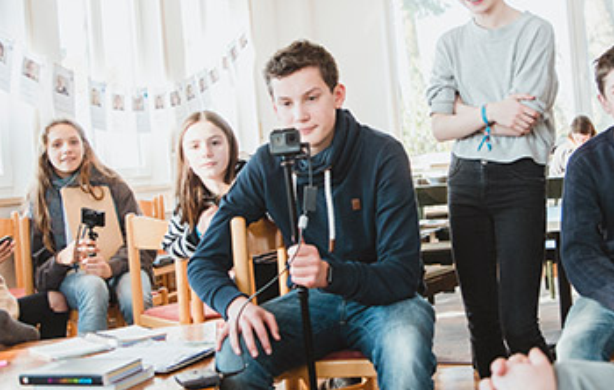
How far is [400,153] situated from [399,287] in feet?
1.24

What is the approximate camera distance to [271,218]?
2625mm

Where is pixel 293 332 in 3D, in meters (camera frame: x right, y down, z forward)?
(-0.03, 0.33, 2.29)

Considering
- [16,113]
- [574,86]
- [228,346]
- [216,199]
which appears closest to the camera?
[228,346]

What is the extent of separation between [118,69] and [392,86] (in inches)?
124

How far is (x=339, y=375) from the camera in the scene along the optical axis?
2.26 m

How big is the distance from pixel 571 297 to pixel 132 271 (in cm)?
161

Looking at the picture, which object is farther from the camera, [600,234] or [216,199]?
[216,199]

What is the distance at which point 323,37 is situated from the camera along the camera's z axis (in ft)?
30.1

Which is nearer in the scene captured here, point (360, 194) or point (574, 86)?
point (360, 194)

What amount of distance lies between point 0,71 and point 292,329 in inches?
126

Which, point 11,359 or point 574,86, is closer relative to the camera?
point 11,359

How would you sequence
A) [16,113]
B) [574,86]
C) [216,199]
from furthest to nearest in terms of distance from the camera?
1. [574,86]
2. [16,113]
3. [216,199]

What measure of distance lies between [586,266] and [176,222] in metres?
1.67

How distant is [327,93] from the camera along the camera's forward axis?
2.44 metres

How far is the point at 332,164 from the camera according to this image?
7.84ft

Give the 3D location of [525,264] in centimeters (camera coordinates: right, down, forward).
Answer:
(60, 19, 253)

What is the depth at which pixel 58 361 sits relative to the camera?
84.2 inches

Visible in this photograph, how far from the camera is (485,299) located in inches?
104

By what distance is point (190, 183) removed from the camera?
11.5 ft

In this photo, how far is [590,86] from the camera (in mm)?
8336

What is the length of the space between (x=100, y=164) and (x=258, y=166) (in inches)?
78.7

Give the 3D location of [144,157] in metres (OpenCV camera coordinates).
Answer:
(-1.22, -0.29, 7.07)
